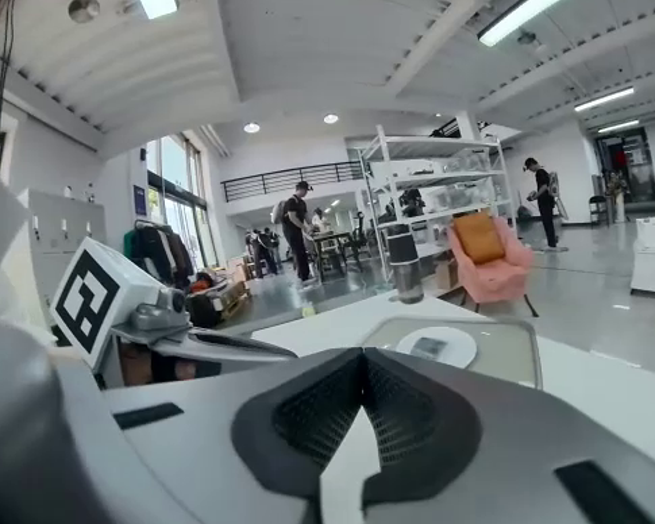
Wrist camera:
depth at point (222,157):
246.1 in
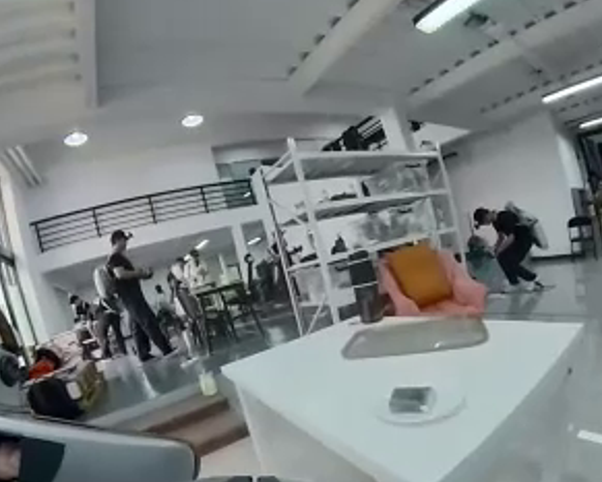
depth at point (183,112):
107.7 in
